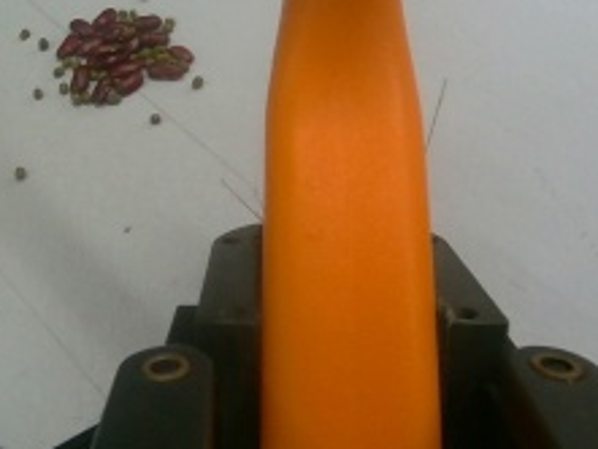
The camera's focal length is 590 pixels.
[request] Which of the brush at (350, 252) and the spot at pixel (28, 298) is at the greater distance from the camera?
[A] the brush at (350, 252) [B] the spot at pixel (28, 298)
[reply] B
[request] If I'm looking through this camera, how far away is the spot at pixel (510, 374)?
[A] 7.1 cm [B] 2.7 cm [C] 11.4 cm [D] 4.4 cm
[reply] A
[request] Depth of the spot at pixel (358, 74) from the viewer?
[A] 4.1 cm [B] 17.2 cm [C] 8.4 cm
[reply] C
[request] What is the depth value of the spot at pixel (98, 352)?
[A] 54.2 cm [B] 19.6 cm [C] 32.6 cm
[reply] B
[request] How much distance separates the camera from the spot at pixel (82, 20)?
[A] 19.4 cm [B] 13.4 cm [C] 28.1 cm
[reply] C
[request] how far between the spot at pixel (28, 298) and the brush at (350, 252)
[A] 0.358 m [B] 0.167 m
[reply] B
